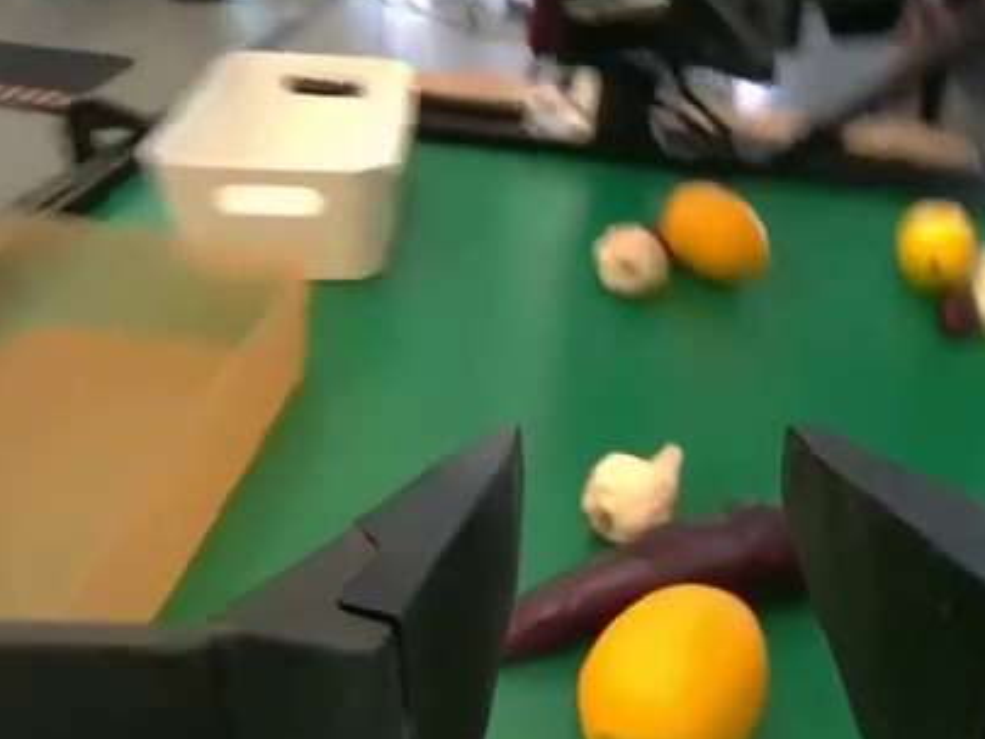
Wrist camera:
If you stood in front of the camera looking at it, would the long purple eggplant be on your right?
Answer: no
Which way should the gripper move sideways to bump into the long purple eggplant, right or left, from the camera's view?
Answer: right
